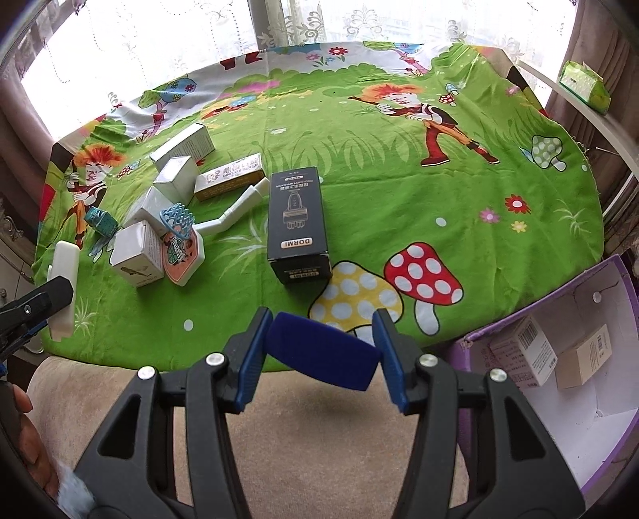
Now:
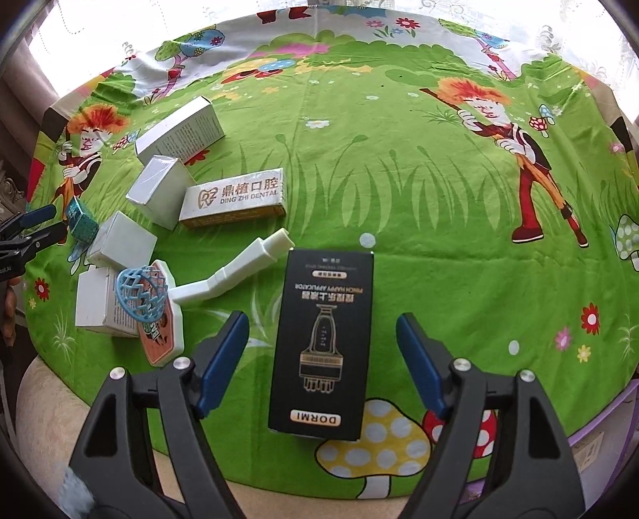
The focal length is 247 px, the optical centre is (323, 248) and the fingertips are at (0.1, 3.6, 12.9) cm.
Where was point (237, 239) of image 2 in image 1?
[235, 198]
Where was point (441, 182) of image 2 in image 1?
[364, 145]
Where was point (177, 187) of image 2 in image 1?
[190, 176]
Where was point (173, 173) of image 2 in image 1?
[188, 164]
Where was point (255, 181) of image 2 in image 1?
[244, 162]
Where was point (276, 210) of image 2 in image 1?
[259, 174]
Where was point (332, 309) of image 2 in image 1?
[297, 190]
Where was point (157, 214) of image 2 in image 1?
[178, 192]
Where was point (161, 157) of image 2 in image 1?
[177, 157]
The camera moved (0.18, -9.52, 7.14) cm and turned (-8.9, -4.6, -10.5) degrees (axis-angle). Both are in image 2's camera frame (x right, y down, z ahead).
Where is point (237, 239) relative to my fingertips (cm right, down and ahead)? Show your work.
Match in image 1: (235, 198)
Lens distortion: small
With the camera's turn undone = (235, 198) rotated by (8.9, 4.6, 10.5) degrees = (267, 144)
Disparity in y = 144 - 239 = -95 px
Pixels from centre = 144 - 248 = -104 px
Depth = (focal length * move down - pixels from centre * move ahead) / disparity = (247 * (-9.52) - (-104) * 7.14) / (-95) = (-2351.44 - (-742.56)) / (-95) = -1608.88 / (-95) = 16.9 cm
Right of the camera ~ -6.2 cm
Down from the camera ~ -0.6 cm
From the fingertips = (right, down, depth) - fingertips = (-6.2, -0.6, 16.9) - (0.1, 3.6, 12.9) = (-6.3, -4.2, 4.0) cm
Between the fingers? no
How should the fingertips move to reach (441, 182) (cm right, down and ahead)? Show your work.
Match in image 1: (364, 145)
Lens distortion: noticeable, but triangulation still works here
With the camera's turn undone = (364, 145) rotated by (8.9, 4.6, 10.5) degrees = (413, 106)
Disparity in y = 106 - 182 = -76 px
Pixels from centre = 106 - 248 = -142 px
Depth = (focal length * move down - pixels from centre * move ahead) / disparity = (247 * (-9.52) - (-142) * 7.14) / (-76) = (-2351.44 - (-1013.88)) / (-76) = -1337.56 / (-76) = 17.6 cm
Right of the camera ~ 9.5 cm
Down from the camera ~ -5.3 cm
From the fingertips = (right, down, depth) - fingertips = (9.5, -5.3, 17.6) - (0.1, 3.6, 12.9) = (9.4, -8.9, 4.7) cm
Between the fingers? no
